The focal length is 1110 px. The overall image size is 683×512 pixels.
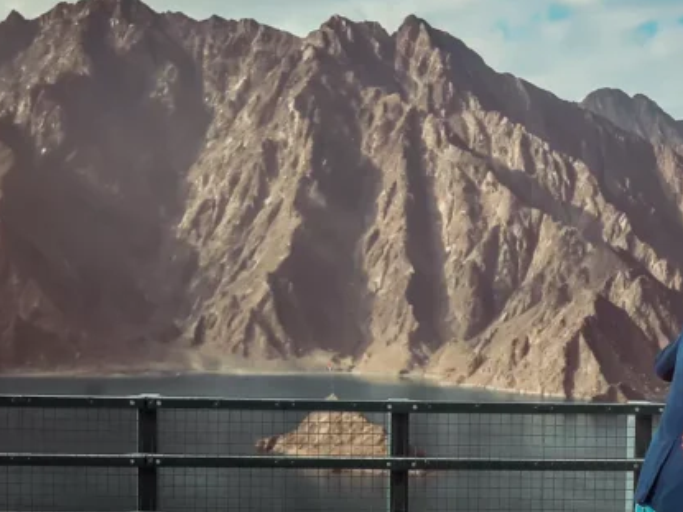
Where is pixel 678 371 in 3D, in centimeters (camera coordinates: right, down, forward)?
(107, 36, 342)

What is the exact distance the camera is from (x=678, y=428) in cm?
334

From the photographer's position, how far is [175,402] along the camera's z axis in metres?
6.38

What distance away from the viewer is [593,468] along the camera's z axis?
618 cm

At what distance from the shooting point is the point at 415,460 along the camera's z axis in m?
6.36

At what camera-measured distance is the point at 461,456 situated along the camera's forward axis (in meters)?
6.70

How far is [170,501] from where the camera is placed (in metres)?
28.8

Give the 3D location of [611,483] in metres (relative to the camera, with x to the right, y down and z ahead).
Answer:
(9.08, 7.65, 36.38)

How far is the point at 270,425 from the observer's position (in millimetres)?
77523

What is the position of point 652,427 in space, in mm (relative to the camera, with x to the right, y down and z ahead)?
(1869, 1030, 6500)

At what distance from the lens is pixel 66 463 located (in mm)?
6612

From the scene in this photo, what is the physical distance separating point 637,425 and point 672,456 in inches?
124

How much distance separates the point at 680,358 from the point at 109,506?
2451 centimetres

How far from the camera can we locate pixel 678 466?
3.29 m
